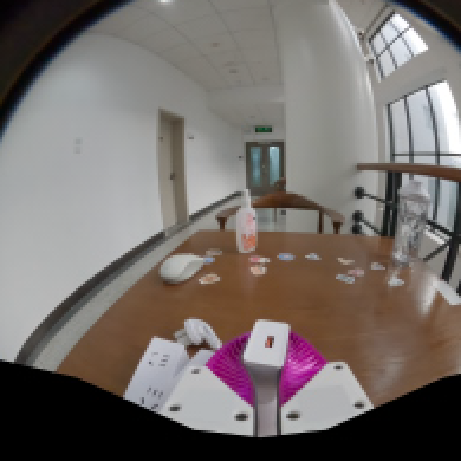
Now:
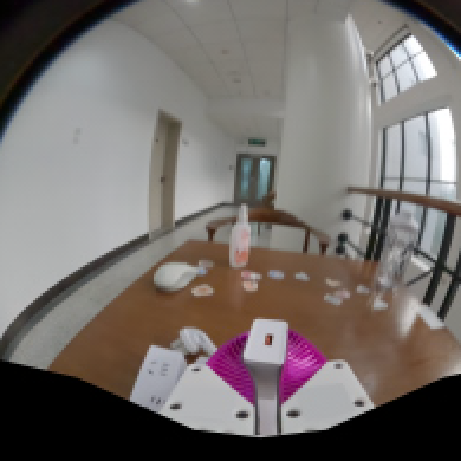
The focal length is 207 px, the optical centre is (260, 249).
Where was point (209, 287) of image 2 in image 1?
[216, 275]
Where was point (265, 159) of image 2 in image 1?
[274, 145]
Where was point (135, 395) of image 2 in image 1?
[134, 387]
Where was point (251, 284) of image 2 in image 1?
[260, 269]
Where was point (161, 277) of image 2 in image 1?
[167, 269]
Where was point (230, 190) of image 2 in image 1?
[242, 179]
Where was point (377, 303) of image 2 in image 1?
[393, 280]
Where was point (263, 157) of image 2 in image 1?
[271, 143]
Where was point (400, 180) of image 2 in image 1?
[410, 156]
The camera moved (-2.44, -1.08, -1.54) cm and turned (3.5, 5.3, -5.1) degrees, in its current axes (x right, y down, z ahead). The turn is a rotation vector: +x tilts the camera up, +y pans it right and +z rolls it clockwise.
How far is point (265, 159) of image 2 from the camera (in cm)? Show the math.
Same point in image 1: (274, 145)
Lens distortion: too large to triangulate
Depth by eye ≈ 697.9 cm
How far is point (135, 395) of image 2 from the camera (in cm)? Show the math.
Same point in image 1: (134, 387)
Lens distortion: too large to triangulate
Depth by eye ≈ 12.2 cm
